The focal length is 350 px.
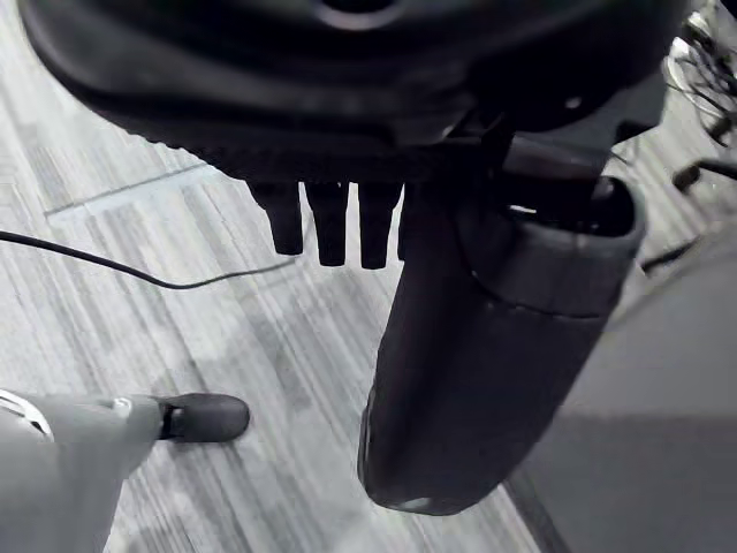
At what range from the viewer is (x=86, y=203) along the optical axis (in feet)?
2.112

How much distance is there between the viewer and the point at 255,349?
2.132 ft

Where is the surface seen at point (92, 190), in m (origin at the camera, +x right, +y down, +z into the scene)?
(-0.550, -0.183, 0.651)

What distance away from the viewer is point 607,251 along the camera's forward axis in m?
0.061

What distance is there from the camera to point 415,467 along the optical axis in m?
0.101

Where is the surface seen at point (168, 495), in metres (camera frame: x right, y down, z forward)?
(-0.351, 0.331, 0.561)

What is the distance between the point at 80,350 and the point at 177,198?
0.316 meters

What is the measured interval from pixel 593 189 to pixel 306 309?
66.5 centimetres

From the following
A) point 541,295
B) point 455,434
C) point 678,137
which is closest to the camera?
point 541,295

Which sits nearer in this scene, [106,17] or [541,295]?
[106,17]

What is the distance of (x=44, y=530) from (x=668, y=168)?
1502mm

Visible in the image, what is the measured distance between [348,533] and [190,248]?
1.932 ft

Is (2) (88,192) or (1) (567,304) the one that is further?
(2) (88,192)

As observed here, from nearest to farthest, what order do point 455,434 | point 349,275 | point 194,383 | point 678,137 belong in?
point 455,434 → point 194,383 → point 349,275 → point 678,137

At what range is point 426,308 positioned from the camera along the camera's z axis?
0.079 metres

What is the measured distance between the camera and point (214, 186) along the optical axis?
712 mm

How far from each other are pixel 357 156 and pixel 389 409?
0.066 metres

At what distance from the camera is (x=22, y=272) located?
59.2 centimetres

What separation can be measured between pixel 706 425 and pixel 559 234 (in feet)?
0.830

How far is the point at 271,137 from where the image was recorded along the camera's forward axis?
0.061 metres

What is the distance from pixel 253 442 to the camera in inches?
23.98

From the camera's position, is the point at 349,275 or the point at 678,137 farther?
the point at 678,137

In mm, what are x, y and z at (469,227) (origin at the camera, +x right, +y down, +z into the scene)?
(15, -11, 65)
